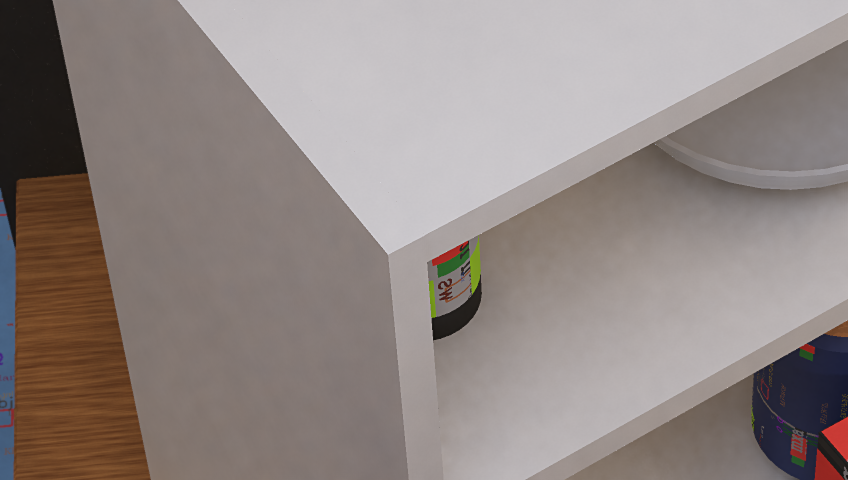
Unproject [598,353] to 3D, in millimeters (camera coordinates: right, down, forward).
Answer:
(70, 46, 1249)

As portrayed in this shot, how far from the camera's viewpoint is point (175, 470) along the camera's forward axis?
1.51 m

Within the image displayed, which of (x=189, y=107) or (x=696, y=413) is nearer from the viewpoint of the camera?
(x=189, y=107)

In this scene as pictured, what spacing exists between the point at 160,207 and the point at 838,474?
308mm

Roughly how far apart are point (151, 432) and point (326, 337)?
0.37 metres

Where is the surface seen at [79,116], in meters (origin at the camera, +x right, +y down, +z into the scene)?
(-0.150, -0.054, 1.352)

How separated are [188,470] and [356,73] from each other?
42.0 cm

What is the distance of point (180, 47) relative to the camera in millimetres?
1164

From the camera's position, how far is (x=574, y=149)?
1.08 metres

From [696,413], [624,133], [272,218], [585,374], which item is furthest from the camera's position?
[696,413]

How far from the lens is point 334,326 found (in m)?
1.16

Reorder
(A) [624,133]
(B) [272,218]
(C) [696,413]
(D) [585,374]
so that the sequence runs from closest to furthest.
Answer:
(A) [624,133] → (B) [272,218] → (D) [585,374] → (C) [696,413]

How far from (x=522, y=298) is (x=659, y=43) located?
18.6 cm

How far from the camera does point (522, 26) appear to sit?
1.12 m

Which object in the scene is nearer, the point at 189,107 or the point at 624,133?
the point at 624,133

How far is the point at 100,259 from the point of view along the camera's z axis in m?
1.77

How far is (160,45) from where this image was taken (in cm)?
118.7

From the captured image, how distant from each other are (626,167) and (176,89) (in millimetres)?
215

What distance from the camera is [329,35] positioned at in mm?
1125

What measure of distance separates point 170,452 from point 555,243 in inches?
11.72

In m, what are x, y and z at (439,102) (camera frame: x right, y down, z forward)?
(0.005, -0.049, 1.102)

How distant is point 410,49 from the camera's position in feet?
3.67

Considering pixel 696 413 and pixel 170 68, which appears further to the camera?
pixel 696 413
